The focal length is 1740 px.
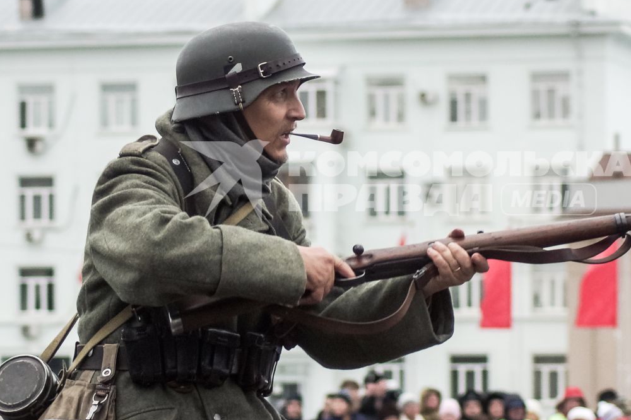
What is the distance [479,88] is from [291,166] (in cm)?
857

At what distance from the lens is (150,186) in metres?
3.86

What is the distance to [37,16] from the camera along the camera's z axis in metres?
50.4

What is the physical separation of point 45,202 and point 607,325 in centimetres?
2858

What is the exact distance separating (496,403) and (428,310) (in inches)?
422

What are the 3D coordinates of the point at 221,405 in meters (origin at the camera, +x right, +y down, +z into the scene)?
(-0.21, 0.44, 3.99)

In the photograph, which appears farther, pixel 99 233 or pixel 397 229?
pixel 397 229

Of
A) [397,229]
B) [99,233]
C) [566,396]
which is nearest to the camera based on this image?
[99,233]

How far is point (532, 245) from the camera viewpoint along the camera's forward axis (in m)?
3.97

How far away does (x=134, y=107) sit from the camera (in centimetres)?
4821

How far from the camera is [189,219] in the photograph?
12.1ft

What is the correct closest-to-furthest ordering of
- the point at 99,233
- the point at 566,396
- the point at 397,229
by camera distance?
the point at 99,233 → the point at 566,396 → the point at 397,229

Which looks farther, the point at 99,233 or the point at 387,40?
the point at 387,40

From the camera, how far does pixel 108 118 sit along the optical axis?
48.4 meters

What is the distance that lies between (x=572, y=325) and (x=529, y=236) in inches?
1241

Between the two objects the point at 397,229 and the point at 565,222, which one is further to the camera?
the point at 397,229

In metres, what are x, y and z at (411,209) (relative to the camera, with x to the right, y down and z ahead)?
(2.45, -0.02, 44.66)

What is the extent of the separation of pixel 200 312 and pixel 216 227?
0.23m

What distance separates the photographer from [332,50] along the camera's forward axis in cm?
4724

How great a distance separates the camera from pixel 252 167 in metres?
4.06

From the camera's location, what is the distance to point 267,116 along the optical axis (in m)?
4.07

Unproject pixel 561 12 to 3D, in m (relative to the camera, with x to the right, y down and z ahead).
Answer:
(6.51, -5.23, 45.77)

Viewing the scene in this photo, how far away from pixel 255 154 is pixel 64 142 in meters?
44.9
